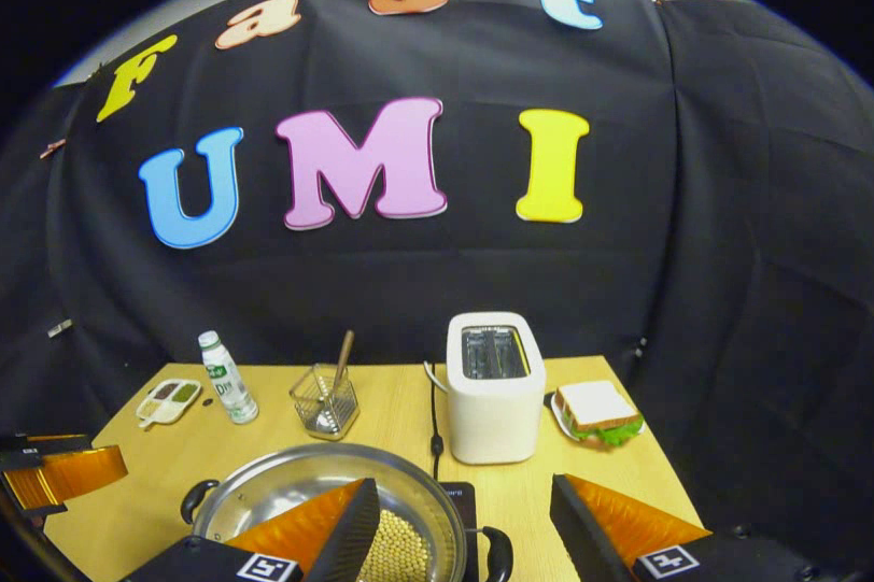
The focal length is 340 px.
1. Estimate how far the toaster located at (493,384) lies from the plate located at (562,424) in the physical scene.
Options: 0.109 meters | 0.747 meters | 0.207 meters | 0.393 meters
0.207 meters
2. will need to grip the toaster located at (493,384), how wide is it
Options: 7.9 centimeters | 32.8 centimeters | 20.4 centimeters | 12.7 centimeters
12.7 centimeters
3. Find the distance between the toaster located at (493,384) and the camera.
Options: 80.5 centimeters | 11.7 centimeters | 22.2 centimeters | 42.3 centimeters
42.3 centimeters
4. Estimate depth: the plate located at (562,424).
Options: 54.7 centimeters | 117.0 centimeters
54.7 centimeters
